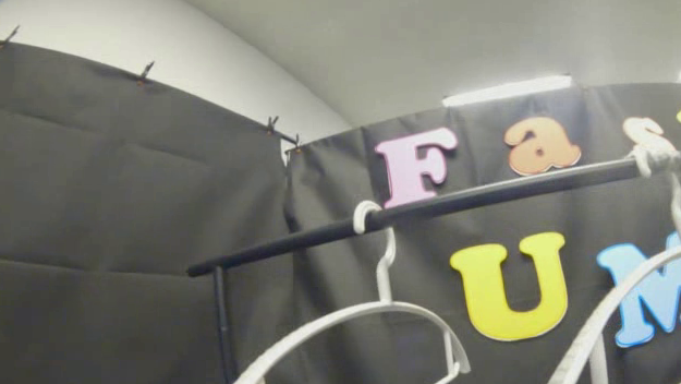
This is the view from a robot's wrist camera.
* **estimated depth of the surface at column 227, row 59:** 188.8cm.
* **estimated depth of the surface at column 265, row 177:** 131.4cm.
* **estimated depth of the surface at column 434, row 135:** 117.2cm.
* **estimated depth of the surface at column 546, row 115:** 98.0cm.
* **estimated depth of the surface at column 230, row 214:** 108.3cm.
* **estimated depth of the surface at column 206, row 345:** 77.0cm.
